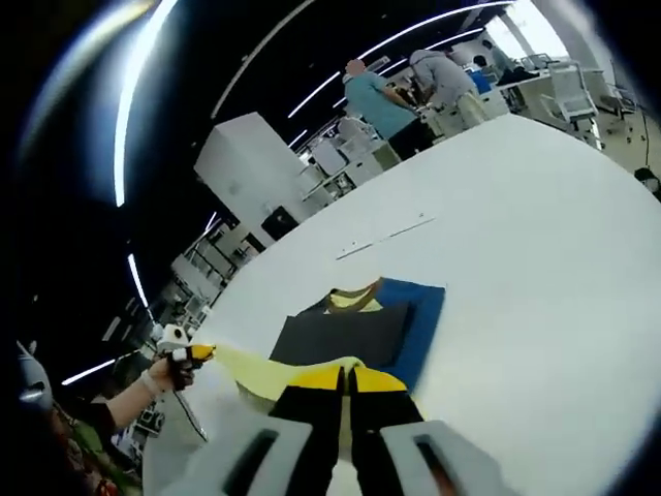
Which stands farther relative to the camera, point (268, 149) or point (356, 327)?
point (268, 149)

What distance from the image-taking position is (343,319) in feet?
1.129

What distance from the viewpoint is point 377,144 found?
2120 millimetres

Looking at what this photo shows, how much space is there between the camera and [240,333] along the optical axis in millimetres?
676

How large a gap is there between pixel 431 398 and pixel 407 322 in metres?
0.109

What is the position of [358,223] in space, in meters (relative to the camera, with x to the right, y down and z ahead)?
(0.049, -0.124, 0.671)

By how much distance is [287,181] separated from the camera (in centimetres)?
289.6

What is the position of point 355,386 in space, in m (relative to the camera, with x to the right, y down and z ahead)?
(0.006, 0.057, 0.089)

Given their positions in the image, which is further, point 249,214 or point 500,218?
point 249,214

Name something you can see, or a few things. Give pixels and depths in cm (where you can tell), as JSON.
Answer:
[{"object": "garment", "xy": [362, 331], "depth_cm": 30.1}, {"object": "table", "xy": [547, 269]}, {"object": "line marking", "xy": [382, 238], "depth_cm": 49.6}]

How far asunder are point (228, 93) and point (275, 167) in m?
1.356

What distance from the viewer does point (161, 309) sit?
4.156 metres

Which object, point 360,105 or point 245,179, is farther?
point 245,179

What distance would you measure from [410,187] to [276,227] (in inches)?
96.79

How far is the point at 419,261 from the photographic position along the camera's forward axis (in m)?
0.348

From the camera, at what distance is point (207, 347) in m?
0.320

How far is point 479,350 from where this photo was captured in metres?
0.177

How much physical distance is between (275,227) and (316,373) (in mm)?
2904
